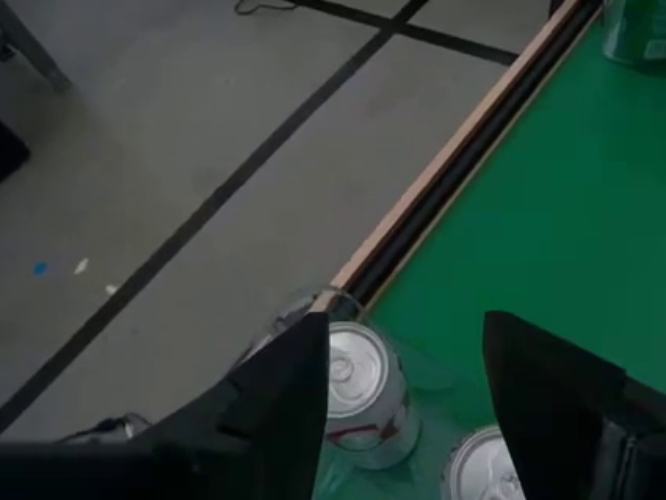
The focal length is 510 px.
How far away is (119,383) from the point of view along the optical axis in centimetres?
147.9

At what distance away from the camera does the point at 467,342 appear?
0.396 metres

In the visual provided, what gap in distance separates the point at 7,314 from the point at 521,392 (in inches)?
78.72

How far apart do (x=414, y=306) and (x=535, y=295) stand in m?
0.098

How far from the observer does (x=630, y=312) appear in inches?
14.85

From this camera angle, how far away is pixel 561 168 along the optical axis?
0.464m

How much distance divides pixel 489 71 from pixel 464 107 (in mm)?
195

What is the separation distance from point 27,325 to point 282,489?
74.92 inches

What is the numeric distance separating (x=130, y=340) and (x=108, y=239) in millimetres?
442

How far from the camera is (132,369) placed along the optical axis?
149.4 cm

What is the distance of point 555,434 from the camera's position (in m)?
0.074

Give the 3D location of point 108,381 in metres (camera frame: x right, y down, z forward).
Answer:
(-0.647, 0.381, 1.491)

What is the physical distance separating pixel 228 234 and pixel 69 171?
33.40 inches

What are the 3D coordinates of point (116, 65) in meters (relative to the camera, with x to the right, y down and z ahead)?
(-1.014, -0.870, 2.413)

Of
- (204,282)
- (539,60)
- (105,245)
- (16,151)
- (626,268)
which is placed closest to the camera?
(626,268)

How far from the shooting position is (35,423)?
58.11 inches

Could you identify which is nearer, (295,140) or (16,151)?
(295,140)

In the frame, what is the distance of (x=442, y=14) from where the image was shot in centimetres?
202.4

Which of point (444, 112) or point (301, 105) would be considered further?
point (301, 105)

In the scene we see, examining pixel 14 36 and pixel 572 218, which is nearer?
pixel 572 218

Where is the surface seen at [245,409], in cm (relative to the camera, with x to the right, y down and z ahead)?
(-1.1, 2.0, 6.6)

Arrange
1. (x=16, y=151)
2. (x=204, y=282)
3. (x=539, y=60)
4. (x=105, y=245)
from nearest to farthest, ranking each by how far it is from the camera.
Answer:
(x=539, y=60) < (x=204, y=282) < (x=105, y=245) < (x=16, y=151)

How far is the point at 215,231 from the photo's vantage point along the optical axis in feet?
5.577
